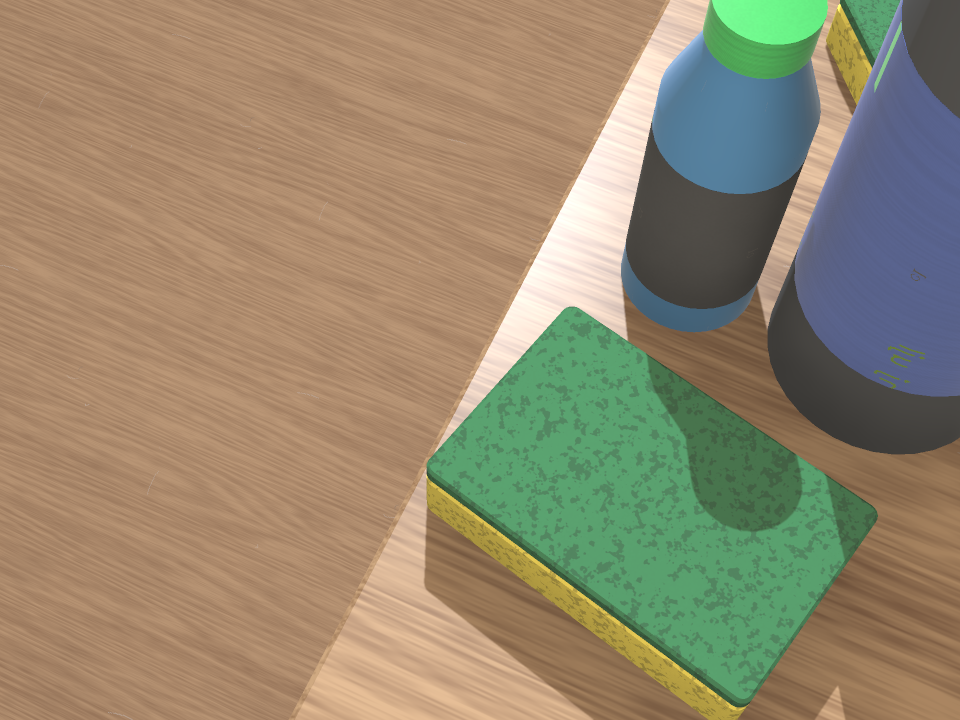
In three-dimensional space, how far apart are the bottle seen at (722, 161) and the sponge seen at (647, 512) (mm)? 101 mm.
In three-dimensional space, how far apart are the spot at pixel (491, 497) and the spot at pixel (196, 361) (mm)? 1140 mm.
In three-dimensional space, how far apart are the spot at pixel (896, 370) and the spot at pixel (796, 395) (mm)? 50 mm.
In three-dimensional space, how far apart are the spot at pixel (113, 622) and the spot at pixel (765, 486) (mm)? 1069 mm.
